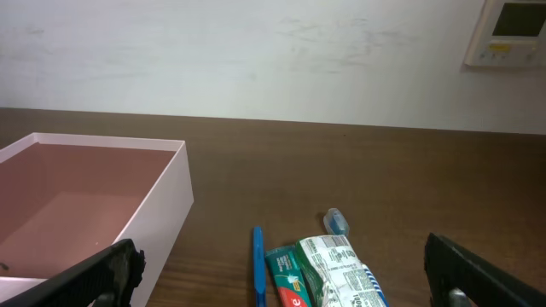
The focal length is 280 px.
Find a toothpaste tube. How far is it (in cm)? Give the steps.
Location: (283, 265)
Endpoints: (275, 283), (301, 275)
Size in the image = √((301 − 275)² + (283 − 275)²) = 27 px
Real size ≈ 2.6 cm
Depth = focal length × real size / size in the image = 280 × 2.6 / 27 = 27.0 cm
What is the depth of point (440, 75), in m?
0.546
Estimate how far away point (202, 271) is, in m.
0.281
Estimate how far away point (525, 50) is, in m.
0.498
